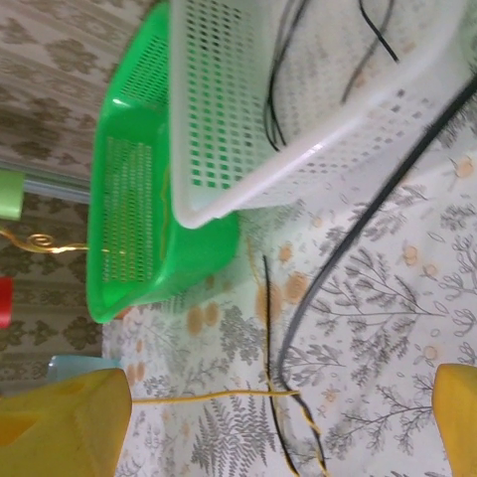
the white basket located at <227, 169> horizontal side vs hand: left
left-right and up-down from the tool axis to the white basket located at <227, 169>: left: 4.7 centimetres / down: 2.7 centimetres
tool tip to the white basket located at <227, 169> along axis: 29.8 centimetres
